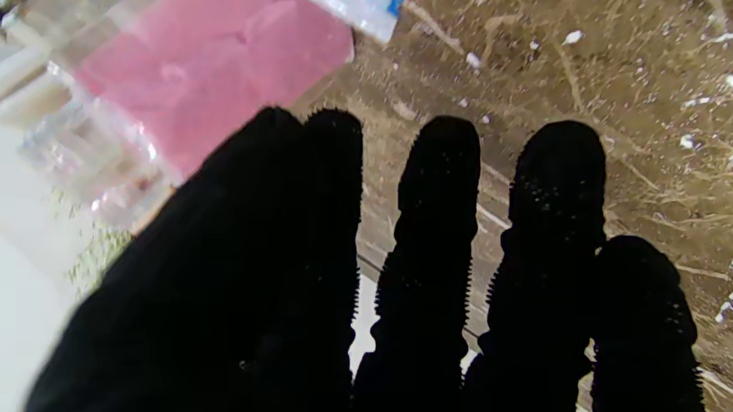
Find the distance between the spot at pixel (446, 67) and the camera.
18.9 cm
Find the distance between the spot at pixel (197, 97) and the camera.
16.3 cm
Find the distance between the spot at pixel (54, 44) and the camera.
61.8 cm
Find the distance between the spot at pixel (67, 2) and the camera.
44.5 cm
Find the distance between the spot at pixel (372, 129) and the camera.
26.6 cm
